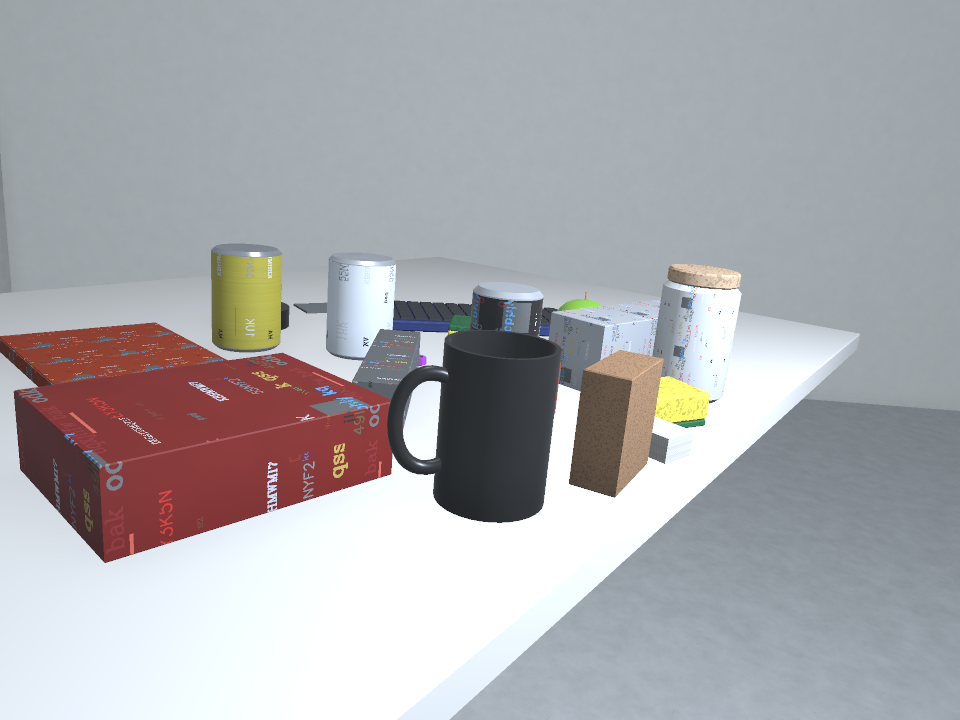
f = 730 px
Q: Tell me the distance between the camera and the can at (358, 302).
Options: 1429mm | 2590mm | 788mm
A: 788mm
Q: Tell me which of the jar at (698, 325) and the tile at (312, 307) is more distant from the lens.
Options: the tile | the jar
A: the tile
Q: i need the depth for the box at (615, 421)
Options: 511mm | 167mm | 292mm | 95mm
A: 511mm
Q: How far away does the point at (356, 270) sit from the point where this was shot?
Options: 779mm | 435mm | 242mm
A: 779mm
